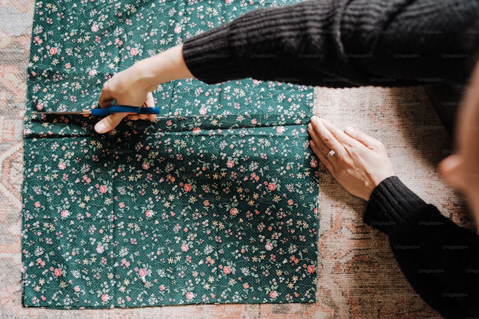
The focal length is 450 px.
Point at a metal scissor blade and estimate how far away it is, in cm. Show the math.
Position in the image: (63, 113)
Opposite edges: (30, 113), (91, 113)
Apparent span = 91 - 30 = 61 px
Actual span ~ 10.2 cm
Depth = focal length * actual span / apparent span = 450 * 10.2 / 61 = 75.2 cm
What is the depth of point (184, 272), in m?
0.754
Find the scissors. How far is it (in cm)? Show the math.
Position in the image: (106, 111)
Opposite edges: (31, 113), (159, 110)
Apparent span = sqrt((159 - 31)**2 + (113 - 110)**2) = 128 px
Actual span ~ 20.7 cm
Depth = focal length * actual span / apparent span = 450 * 20.7 / 128 = 72.8 cm
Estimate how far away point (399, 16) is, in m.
0.515
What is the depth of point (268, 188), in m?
0.762
